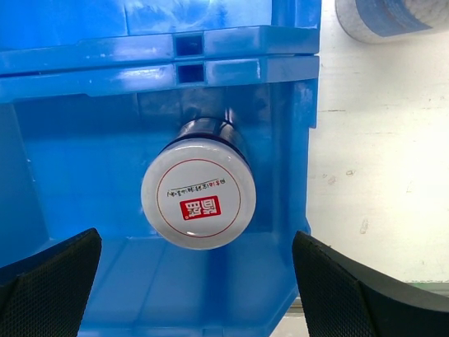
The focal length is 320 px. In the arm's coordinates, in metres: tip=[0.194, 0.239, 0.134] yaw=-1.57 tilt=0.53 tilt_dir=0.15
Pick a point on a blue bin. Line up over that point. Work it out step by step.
Blue bin: pixel (50, 152)
Going straight down, the gripper lands at: (202, 216)
Offset right in the image ~ -0.137 m
Offset up in the image ~ 0.011 m
Image right, in the arm's axes = (cos(yaw), sin(yaw)) = (cos(-1.57), sin(-1.57)) = (0.001, -1.000)
Image up, in the arm's axes = (-sin(yaw), cos(yaw)) = (1.000, 0.001)
Move = offset right * image right + offset up * image up = -0.137 * (0.001, -1.000) + 0.011 * (1.000, 0.001) = (0.011, 0.137) m
Target = tip + move = (0.194, 0.239) + (0.011, 0.137) = (0.205, 0.376) m
Distance to move = sqrt(0.011**2 + 0.137**2) = 0.137 m
Already lined up (within 0.02 m)? 0.137 >= 0.02, so no
